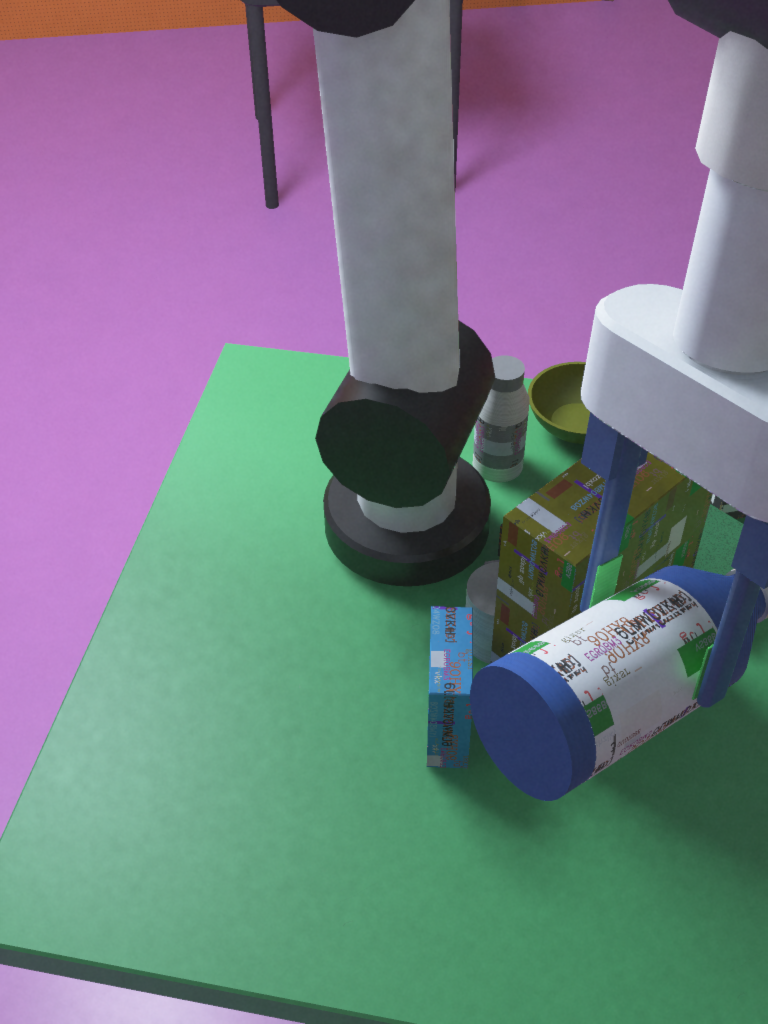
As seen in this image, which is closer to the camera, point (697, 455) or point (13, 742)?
point (697, 455)

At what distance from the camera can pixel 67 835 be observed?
795 millimetres

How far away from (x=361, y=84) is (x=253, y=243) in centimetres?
185.7

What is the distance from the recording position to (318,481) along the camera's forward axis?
1020 mm

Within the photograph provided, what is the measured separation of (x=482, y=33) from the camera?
10.319 ft

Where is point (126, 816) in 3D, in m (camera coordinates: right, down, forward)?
(-0.170, 0.201, 0.804)

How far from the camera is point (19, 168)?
106.47 inches

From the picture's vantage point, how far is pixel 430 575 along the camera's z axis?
92.9cm

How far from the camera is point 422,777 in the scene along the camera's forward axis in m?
0.823

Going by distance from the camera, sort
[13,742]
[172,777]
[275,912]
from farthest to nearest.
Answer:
1. [13,742]
2. [172,777]
3. [275,912]

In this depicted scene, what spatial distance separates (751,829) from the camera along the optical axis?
79.4 centimetres

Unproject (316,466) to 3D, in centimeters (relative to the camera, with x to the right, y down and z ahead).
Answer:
(-5.7, -3.8, 103.3)

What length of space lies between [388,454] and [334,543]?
0.400ft

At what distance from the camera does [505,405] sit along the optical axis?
0.961 meters

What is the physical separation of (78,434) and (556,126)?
4.558 ft

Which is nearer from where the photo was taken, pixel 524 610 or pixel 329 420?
pixel 524 610

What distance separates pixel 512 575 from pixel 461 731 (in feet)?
0.381

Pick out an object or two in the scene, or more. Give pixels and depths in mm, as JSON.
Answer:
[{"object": "bottle", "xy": [603, 680], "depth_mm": 538}]
